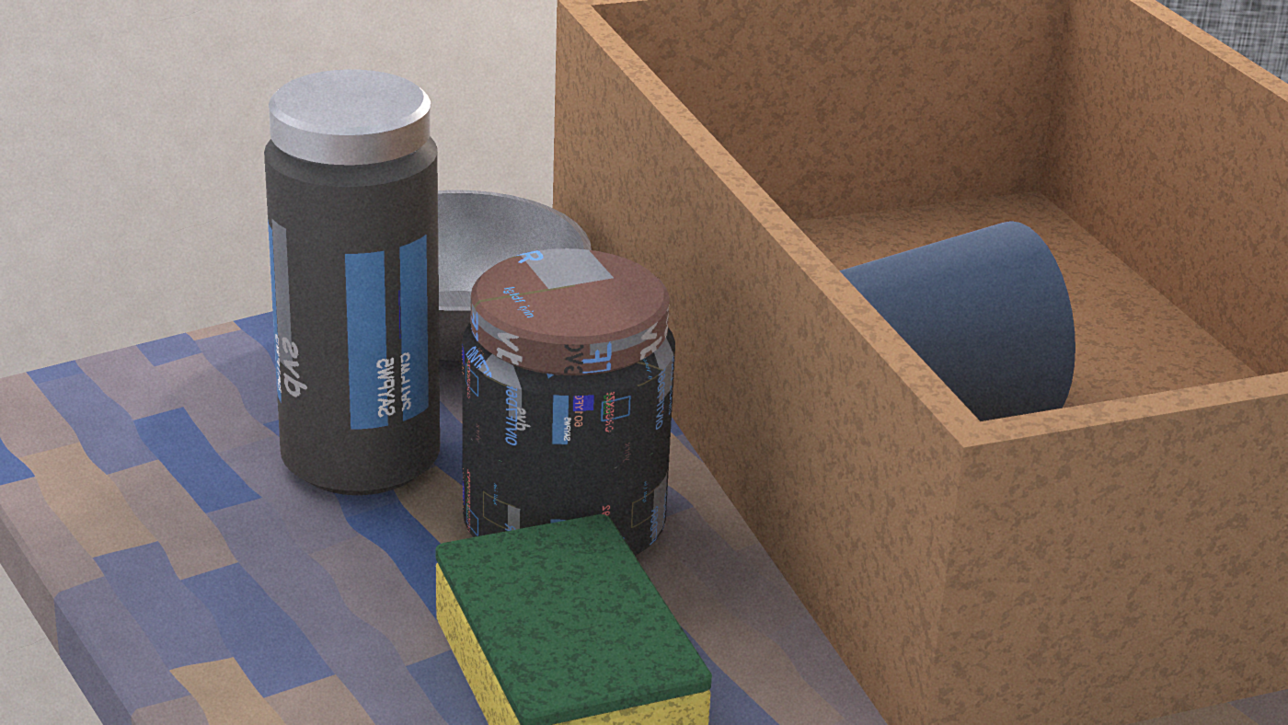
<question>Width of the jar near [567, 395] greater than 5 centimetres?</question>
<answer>yes</answer>
